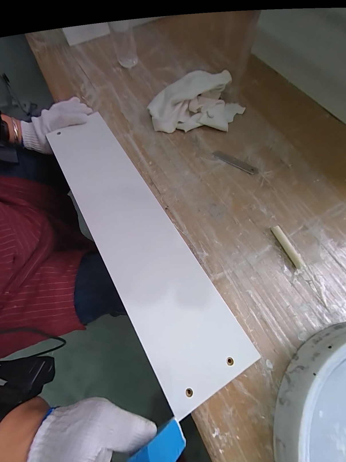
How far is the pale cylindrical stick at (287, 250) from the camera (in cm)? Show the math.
Edges: (274, 226), (302, 268)
Physical size ≈ 8.3 cm
Apparent size = √((302 - 274)² + (268 - 226)²) = 50 px
Focal length ≈ 170 px
Distance = focal length · physical size / apparent size = 170 · 8.3 / 50 = 28.2 cm
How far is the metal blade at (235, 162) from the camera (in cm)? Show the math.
Edges: (213, 152), (257, 173)
Physical size ≈ 10.1 cm
Apparent size = √((257 - 213)² + (173 - 152)²) = 49 px
Distance = focal length · physical size / apparent size = 170 · 10.1 / 49 = 35.0 cm
